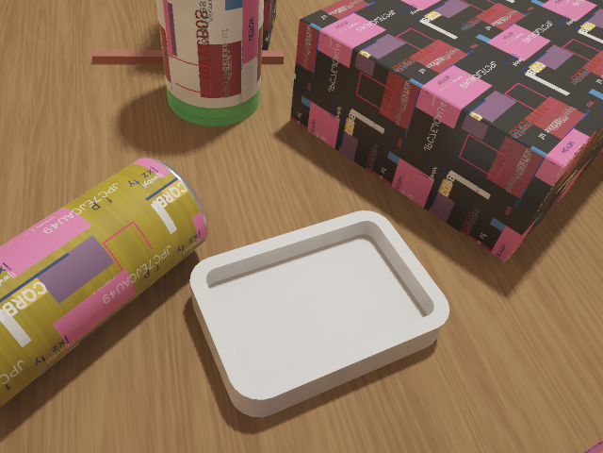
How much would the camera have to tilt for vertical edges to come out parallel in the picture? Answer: 49 degrees
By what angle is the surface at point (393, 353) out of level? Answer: 90 degrees
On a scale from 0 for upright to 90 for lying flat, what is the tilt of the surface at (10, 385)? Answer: 1 degree
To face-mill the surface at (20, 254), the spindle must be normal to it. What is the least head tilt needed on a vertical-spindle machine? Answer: 6 degrees
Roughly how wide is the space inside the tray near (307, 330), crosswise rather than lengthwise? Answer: 6 cm
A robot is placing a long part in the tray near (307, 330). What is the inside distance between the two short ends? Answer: 10 cm
